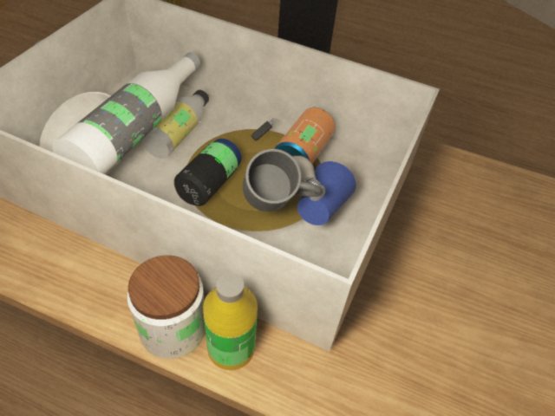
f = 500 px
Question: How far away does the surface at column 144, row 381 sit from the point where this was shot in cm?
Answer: ~129.2 centimetres

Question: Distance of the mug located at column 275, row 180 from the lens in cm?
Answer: ~71.8 centimetres

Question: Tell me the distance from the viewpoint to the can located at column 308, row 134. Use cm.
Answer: ~82.1 centimetres

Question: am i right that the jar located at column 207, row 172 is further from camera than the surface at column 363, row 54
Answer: No

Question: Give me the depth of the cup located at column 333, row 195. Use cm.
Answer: ~74.1 centimetres

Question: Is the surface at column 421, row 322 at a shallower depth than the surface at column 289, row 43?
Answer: Yes

